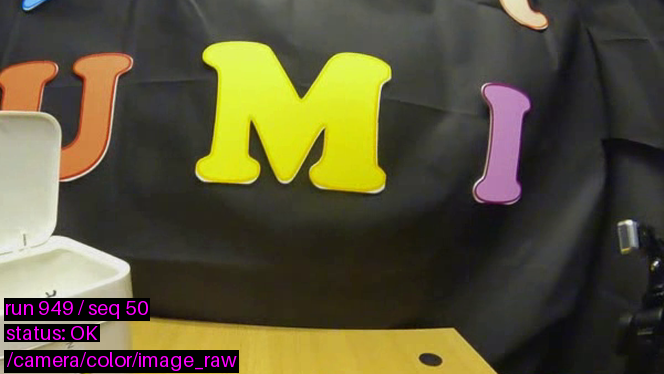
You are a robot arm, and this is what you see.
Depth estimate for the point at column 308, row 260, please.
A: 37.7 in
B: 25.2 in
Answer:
B
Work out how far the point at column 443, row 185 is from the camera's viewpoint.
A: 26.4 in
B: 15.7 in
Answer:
A
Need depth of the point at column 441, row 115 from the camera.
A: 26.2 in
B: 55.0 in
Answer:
A
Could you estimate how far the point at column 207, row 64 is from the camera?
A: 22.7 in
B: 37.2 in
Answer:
A
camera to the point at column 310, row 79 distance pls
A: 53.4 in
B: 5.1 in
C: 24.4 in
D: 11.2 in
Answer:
C
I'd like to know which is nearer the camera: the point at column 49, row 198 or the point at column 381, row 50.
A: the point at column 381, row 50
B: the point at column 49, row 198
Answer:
B
